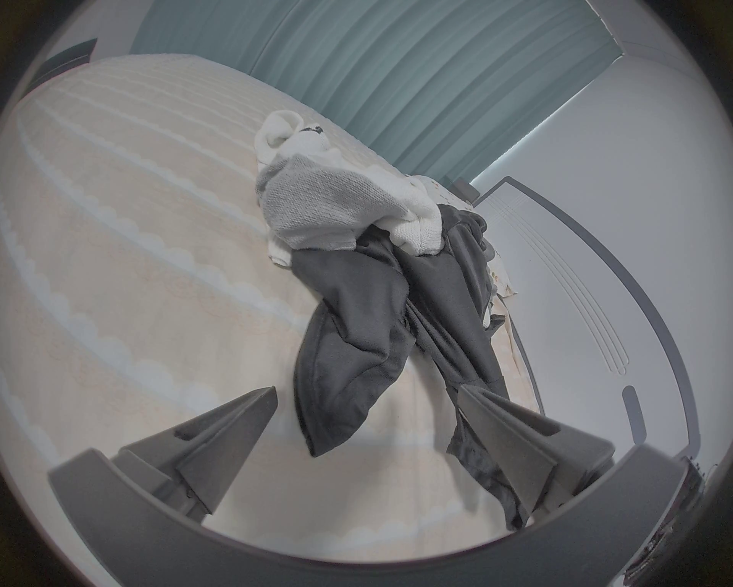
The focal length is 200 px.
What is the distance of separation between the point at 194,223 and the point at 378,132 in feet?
4.657

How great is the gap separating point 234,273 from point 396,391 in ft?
0.579

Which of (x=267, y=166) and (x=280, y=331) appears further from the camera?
(x=267, y=166)

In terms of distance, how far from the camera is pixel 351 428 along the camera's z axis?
0.122 meters

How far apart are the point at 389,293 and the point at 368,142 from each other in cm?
142.0

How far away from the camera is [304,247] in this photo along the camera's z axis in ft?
0.577

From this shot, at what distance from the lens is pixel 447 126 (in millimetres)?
1033

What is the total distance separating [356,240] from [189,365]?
0.183m

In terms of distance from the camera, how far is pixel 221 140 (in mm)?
207

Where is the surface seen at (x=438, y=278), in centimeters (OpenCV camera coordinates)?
(7.2, -1.5, 18.9)

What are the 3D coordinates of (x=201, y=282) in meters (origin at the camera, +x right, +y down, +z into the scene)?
(-0.118, -0.008, 0.117)

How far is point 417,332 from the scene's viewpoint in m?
0.184

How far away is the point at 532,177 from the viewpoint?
0.782 m

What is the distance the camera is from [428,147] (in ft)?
3.825

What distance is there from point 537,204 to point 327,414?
3.639ft

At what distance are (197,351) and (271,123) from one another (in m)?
0.326

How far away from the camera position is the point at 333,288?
0.163 metres

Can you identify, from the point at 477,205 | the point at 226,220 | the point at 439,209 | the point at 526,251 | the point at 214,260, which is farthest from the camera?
the point at 477,205

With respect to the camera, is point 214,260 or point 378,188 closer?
point 214,260

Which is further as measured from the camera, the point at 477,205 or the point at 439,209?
the point at 477,205

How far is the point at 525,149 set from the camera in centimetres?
89.5

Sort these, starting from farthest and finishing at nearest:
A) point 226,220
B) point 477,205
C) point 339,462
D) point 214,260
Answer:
1. point 477,205
2. point 226,220
3. point 214,260
4. point 339,462

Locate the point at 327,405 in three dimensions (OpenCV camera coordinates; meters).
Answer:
(-0.025, 0.074, 0.119)
